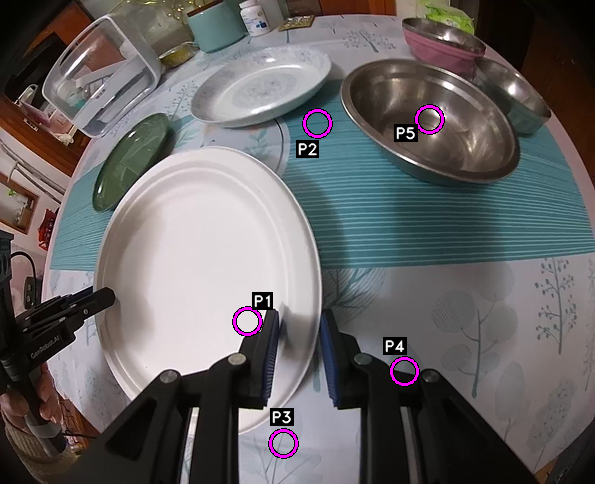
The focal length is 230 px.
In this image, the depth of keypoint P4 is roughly 12.6 cm.
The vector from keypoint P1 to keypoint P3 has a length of 10.0 cm.
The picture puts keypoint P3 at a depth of 12.6 cm.
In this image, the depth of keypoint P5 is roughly 16.3 cm.
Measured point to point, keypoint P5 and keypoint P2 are 11.3 cm apart.
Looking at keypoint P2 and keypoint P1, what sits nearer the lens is keypoint P1.
